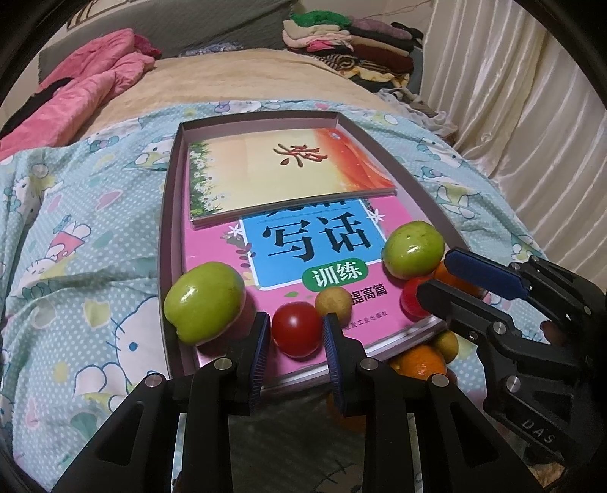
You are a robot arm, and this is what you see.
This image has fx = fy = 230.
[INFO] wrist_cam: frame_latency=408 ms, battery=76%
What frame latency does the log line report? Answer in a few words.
408 ms
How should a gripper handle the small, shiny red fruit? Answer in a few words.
Gently, without squeezing hard
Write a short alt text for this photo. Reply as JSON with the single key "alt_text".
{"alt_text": "Black gripper fingers over a shallow box of books and fruit on a bed with light blue cartoon bedding"}
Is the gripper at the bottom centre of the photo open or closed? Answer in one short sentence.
The gripper is open, with a gap between its two fingers.
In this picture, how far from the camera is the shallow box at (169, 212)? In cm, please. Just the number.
15.6
